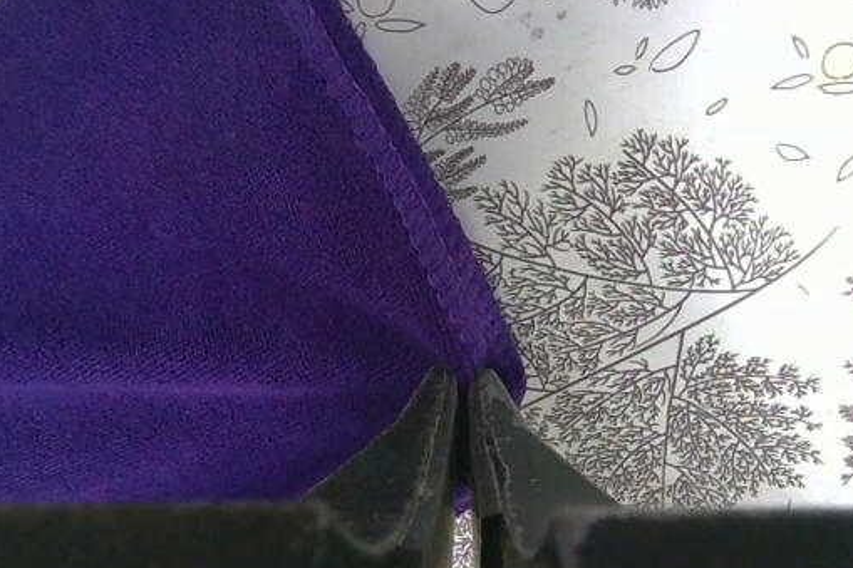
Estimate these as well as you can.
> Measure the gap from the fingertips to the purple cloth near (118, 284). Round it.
Roughly 0.10 m
